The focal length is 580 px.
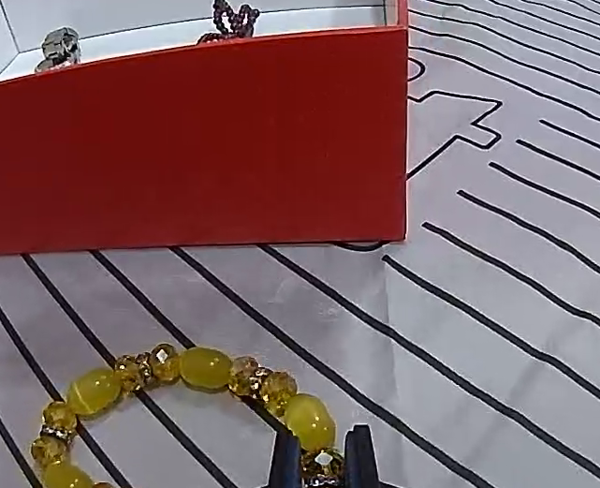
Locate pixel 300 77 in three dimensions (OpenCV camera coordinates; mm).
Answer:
(0, -39, 131)

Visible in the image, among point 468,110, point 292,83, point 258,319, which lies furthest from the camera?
point 468,110

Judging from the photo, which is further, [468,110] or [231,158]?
[468,110]

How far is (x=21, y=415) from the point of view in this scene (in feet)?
0.462

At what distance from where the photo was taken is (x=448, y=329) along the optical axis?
0.144 metres

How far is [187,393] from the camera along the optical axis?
0.461 ft

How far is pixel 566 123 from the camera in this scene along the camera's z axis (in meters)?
0.202

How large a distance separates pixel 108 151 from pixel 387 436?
0.102 m

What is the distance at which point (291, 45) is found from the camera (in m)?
0.125

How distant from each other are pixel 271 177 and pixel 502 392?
8.0 centimetres

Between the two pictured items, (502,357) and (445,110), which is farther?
(445,110)

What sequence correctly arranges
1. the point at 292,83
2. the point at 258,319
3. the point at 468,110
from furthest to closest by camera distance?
the point at 468,110 > the point at 258,319 > the point at 292,83

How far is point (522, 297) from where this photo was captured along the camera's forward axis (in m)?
0.148

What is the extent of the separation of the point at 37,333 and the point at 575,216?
168mm

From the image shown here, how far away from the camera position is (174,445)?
0.427 feet

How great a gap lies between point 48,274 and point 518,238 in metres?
0.147

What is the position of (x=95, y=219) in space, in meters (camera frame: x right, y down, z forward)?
(-0.062, -0.008, 0.170)

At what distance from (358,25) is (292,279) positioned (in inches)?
6.64

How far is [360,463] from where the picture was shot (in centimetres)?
9.9

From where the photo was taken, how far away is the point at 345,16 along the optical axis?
0.934 feet

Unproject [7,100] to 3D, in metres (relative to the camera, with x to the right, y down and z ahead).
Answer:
(-0.077, -0.039, 0.137)

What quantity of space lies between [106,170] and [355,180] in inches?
2.68

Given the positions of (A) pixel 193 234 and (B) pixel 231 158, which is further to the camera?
(A) pixel 193 234
